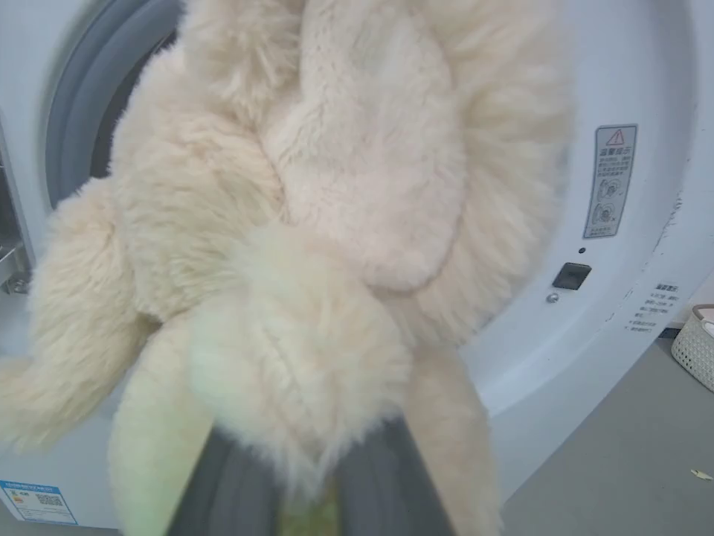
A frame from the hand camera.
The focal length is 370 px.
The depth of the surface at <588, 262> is 29.3 cm.
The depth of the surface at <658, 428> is 87.2 cm.
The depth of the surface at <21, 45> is 16.5 cm.
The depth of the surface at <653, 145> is 24.1 cm.
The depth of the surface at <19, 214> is 21.1 cm.
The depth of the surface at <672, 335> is 119.5 cm.
